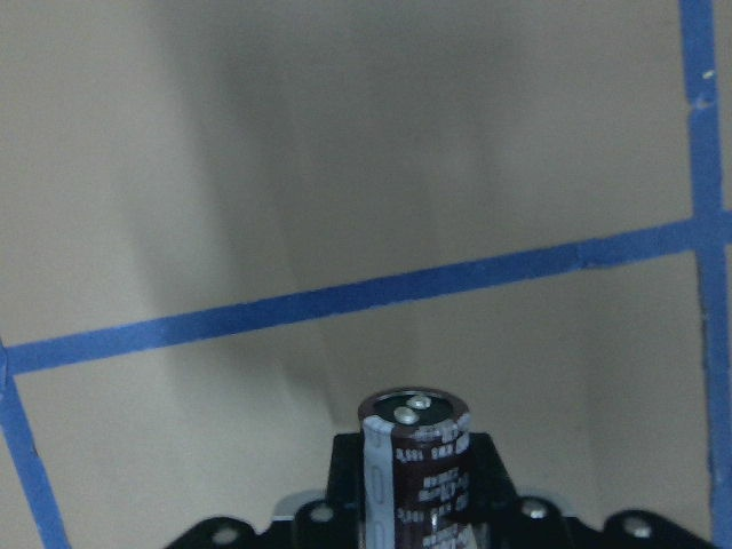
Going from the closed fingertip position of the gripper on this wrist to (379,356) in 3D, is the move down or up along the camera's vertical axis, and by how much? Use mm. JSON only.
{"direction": "up", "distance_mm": 30}

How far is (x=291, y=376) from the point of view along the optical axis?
0.183 metres

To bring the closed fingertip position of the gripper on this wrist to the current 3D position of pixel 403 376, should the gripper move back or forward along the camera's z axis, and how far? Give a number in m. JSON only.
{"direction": "forward", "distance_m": 0.022}

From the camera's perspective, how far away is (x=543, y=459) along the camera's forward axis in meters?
0.189

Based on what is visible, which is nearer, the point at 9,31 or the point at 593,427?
the point at 9,31

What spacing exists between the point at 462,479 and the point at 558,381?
0.065 meters

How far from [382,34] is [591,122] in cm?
7.0

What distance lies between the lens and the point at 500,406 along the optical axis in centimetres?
18.4

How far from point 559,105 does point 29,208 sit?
170 mm

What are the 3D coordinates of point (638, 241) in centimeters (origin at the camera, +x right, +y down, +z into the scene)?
(8.9, -1.1, 17.6)

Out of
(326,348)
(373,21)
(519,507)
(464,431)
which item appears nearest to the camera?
(519,507)

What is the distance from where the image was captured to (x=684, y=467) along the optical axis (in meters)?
0.192

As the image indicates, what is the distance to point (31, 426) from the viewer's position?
0.605 ft

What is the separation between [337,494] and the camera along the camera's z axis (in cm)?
12.3

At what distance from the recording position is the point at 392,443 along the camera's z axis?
0.433ft

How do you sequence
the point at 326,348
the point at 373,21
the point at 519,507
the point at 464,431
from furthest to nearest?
the point at 326,348
the point at 373,21
the point at 464,431
the point at 519,507

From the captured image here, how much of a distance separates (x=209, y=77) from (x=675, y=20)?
5.65 inches

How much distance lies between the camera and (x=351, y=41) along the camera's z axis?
0.524 feet

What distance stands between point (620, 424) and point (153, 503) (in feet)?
0.558

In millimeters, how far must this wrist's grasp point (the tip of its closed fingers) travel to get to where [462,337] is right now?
46

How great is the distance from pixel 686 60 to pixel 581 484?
0.485 feet

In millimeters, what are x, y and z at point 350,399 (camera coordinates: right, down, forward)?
(-7, 44, 184)

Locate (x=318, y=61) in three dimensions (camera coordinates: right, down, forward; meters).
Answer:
(-0.016, -0.065, 0.161)

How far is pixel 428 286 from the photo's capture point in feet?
0.579

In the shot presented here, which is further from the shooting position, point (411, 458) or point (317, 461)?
point (317, 461)

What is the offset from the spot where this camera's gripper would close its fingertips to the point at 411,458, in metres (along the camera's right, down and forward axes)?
(-0.002, -0.013, -0.029)
